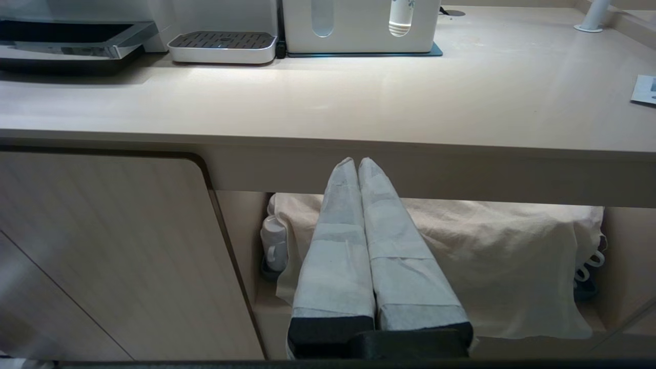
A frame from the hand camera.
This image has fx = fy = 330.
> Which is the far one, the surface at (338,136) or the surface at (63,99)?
The more distant is the surface at (63,99).
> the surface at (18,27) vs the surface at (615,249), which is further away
The surface at (615,249) lies farther out.
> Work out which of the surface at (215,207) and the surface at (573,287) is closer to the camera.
Should be the surface at (215,207).
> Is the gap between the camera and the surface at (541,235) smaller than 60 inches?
Yes
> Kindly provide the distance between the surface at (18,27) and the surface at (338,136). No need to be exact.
About 24 inches apart.
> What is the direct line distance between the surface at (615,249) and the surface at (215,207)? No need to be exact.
Around 33 inches, point to point.
